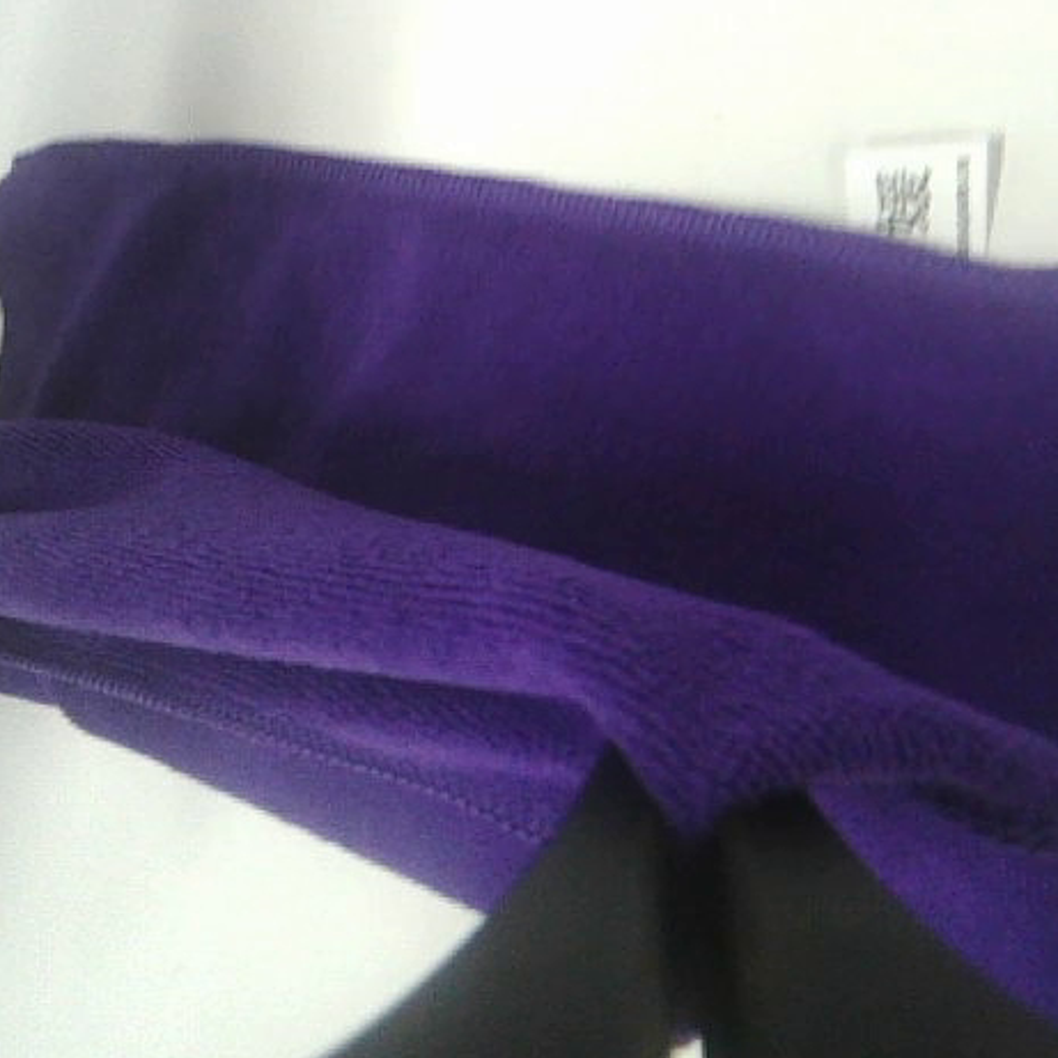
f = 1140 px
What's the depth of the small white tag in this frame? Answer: Roughly 0.204m.
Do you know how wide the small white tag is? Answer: About 0.018m.
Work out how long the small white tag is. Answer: My estimate is 0.027m.
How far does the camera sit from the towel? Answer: 0.219m.
